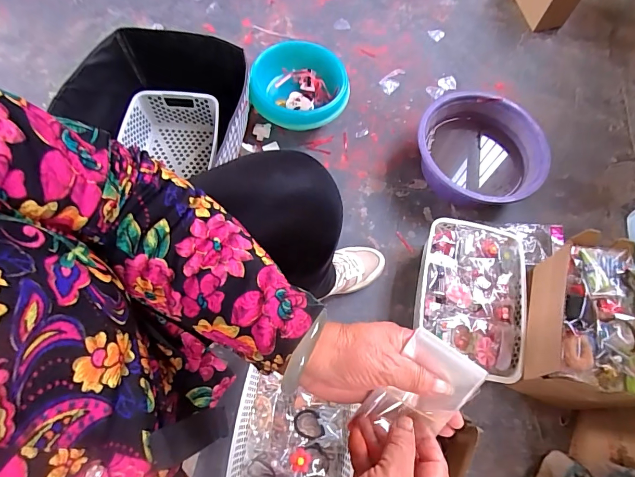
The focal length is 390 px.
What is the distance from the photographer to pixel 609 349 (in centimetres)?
58.4

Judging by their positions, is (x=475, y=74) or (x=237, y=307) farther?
(x=475, y=74)

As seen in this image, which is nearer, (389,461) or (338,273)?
(389,461)

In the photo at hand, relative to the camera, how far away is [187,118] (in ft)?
3.110

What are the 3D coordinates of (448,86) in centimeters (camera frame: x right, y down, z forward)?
(36.0, -41.8, 105.9)

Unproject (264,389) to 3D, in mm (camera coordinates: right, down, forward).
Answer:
(-98, 276, 705)

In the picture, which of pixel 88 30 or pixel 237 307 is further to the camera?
pixel 88 30

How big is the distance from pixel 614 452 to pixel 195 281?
0.719 metres

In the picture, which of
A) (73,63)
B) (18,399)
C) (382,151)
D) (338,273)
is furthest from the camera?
(73,63)

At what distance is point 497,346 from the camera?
705mm

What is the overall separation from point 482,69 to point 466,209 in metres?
0.411

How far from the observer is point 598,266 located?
0.642 m

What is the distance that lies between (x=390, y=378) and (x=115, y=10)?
137.6 cm

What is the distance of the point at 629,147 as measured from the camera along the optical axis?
1005 millimetres

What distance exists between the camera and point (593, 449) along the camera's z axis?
2.150 feet

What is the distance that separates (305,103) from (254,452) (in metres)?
0.781

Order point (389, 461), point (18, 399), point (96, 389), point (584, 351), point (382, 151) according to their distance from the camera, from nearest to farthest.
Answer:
point (18, 399)
point (96, 389)
point (389, 461)
point (584, 351)
point (382, 151)

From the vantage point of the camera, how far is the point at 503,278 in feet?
2.474

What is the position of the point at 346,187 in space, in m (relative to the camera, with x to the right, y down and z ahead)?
(0.069, -0.122, 0.925)

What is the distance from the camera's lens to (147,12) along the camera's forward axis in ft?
3.880

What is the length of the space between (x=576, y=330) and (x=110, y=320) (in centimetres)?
64.9

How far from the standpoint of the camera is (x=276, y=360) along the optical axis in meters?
0.304

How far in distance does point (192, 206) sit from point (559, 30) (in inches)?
51.61
